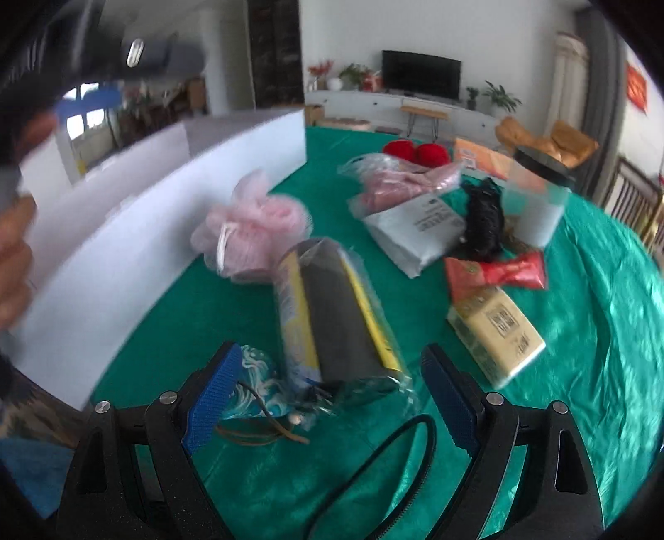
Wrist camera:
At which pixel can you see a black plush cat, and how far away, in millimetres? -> I don't see any black plush cat in this image.
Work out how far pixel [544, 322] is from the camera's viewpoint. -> about 172 millimetres
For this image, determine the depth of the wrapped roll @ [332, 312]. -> about 130 millimetres
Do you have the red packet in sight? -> yes
